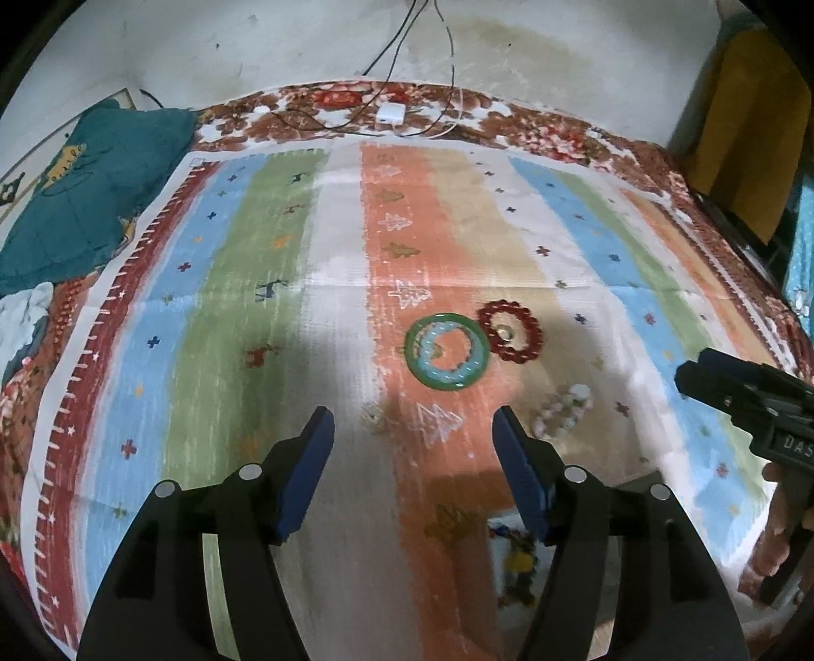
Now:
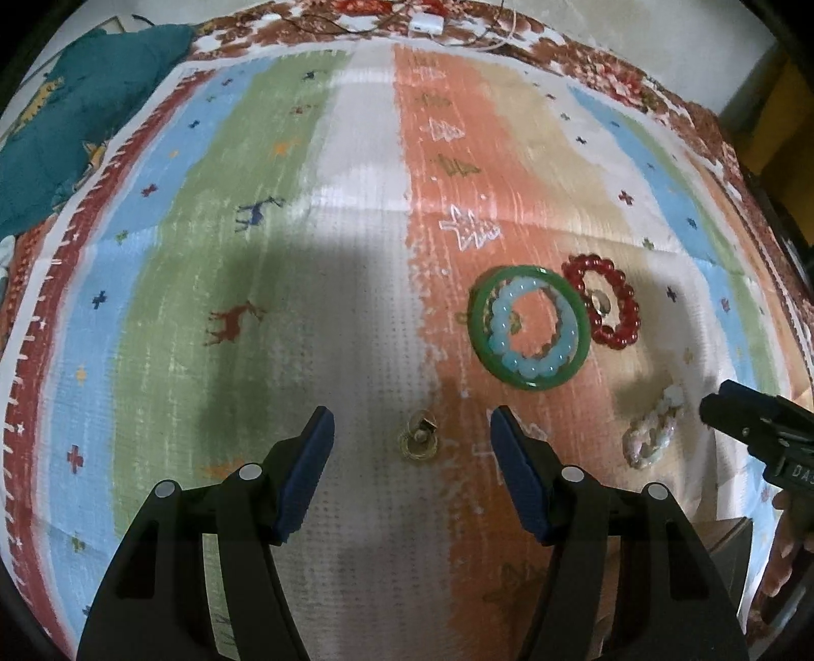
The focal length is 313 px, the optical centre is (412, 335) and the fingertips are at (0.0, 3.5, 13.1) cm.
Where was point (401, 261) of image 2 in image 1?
[363, 318]
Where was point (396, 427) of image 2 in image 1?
[358, 412]
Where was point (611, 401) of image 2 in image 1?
[515, 397]
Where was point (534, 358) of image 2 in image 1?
[450, 371]
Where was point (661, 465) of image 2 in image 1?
[571, 441]
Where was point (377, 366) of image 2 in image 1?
[347, 379]
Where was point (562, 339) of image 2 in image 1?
[472, 359]
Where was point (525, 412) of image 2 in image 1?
[444, 405]
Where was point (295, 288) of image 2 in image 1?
[298, 336]
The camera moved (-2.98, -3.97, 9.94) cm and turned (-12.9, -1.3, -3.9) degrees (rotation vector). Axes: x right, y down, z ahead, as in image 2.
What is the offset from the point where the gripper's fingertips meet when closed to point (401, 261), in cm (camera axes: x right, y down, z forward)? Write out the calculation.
Match in image 1: (363, 318)
Lens distortion: small
Corrected for the turn = (363, 318) rotated by (12.9, 1.3, 3.9) degrees = (372, 242)
Disparity in x = 372 − 401 = -29 px
Pixels from centre = 372 − 412 = -40 px
Depth = (focal length × move right − pixels from centre × move ahead) ÷ disparity = (313 × (-2.98) − (-40) × 9.94) ÷ (-29) = (-932.74 − (-397.6)) ÷ (-29) = -535.14 ÷ (-29) = 18.5 cm
Right of the camera ≈ -0.6 cm
Down from the camera ≈ -4.5 cm
From the fingertips = (right, down, depth) − fingertips = (-0.6, -4.5, 18.5) − (0.0, 3.5, 13.1) = (-0.6, -8.0, 5.4) cm
Would the fingertips close on that exact spot? no
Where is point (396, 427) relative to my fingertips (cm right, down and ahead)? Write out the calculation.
Match in image 1: (358, 412)
Lens distortion: small
Corrected for the turn = (358, 412) rotated by (12.9, 1.3, 3.9) degrees = (364, 336)
Disparity in y = 336 − 427 = -91 px
Pixels from centre = 336 − 335 = 1 px
Depth = (focal length × move down − pixels from centre × move ahead) ÷ disparity = (313 × (-3.97) − 1 × 9.94) ÷ (-91) = (-1242.61 − 9.94) ÷ (-91) = -1252.55 ÷ (-91) = 13.8 cm
Right of the camera ≈ -0.7 cm
Down from the camera ≈ 4.2 cm
From the fingertips = (right, down, depth) − fingertips = (-0.7, 4.2, 13.8) − (0.0, 3.5, 13.1) = (-0.7, 0.7, 0.7) cm
Would the fingertips close on that exact spot? yes
